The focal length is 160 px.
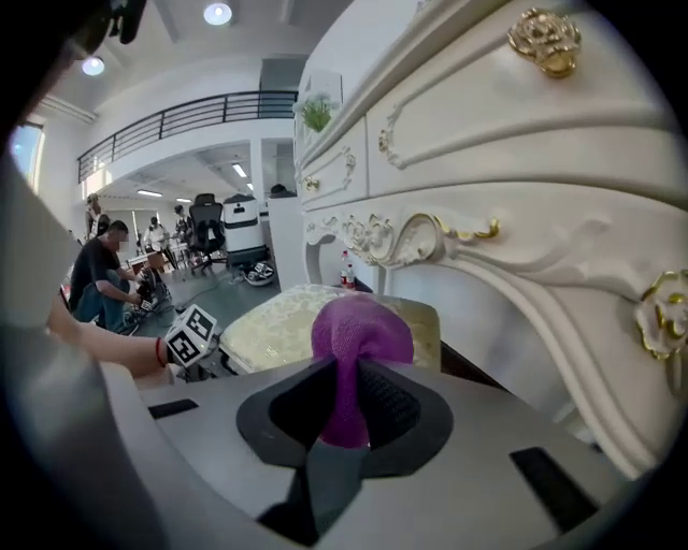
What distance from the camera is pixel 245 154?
2709 mm

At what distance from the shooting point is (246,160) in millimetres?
2968

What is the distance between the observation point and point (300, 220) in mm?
1123

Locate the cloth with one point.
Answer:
(360, 333)

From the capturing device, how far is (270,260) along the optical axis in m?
2.382

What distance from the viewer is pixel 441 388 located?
6.1 cm

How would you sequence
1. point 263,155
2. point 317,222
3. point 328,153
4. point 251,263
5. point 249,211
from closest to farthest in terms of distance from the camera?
point 328,153 → point 317,222 → point 251,263 → point 249,211 → point 263,155

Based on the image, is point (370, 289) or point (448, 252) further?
point (370, 289)

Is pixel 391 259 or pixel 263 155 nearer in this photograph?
pixel 391 259

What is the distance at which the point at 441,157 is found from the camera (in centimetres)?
9.2

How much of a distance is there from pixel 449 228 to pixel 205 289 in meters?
2.119

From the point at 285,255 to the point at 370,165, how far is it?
3.597 feet

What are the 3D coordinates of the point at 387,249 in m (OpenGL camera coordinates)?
(0.044, 0.028, -0.169)

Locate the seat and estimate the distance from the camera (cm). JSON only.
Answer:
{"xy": [273, 321], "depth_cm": 25.6}

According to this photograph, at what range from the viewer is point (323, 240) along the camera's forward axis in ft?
1.363

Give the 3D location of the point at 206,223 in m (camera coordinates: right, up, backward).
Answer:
(-2.004, 0.747, -1.842)

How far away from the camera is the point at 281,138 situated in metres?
2.483

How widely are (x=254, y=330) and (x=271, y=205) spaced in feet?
3.405

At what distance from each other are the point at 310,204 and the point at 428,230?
0.365 metres
